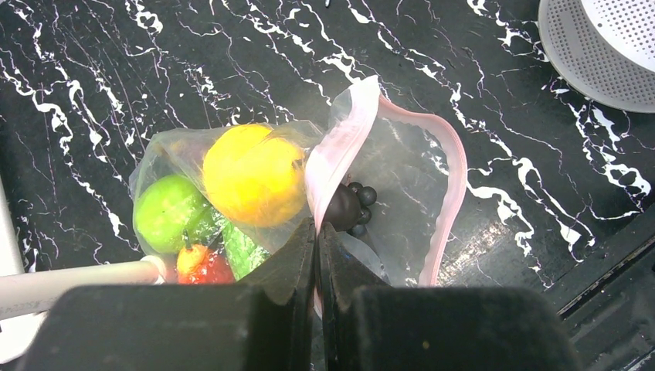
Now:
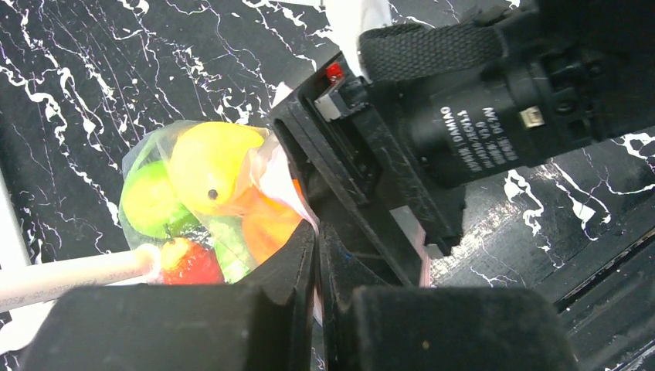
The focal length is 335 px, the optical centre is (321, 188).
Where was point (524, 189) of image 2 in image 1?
[516, 212]
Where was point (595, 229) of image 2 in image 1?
[580, 252]
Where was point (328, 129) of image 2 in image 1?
moved
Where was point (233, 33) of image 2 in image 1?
[244, 56]
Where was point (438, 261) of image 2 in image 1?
[435, 279]
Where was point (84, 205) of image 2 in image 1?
[85, 215]
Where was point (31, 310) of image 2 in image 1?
[20, 322]
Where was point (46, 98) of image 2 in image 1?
[53, 108]
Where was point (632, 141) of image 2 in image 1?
[612, 171]
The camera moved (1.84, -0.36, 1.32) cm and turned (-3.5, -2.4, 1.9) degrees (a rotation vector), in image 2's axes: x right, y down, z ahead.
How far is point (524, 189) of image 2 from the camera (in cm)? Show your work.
In image 1: (516, 212)
Lens distortion: small
Corrected for the turn = (516, 212) rotated by (3.5, 2.4, -1.9) degrees = (535, 185)
Parallax in x = 535 - 524 = 11 px
Pixels from centre = 535 - 321 = 214 px
Depth = (focal length · move right - pixels from centre · move ahead) / parallax = (335 · 1.84 - 214 · 1.32) / 11 = (616.4 - 282.48) / 11 = 333.92 / 11 = 30.4 cm
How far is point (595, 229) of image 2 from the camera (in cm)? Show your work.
In image 1: (580, 252)
Lens distortion: small
Corrected for the turn = (580, 252) rotated by (3.5, 2.4, -1.9) degrees = (602, 224)
Parallax in x = 602 - 595 = 7 px, too small to triangulate
Depth ≈ 29.5 cm
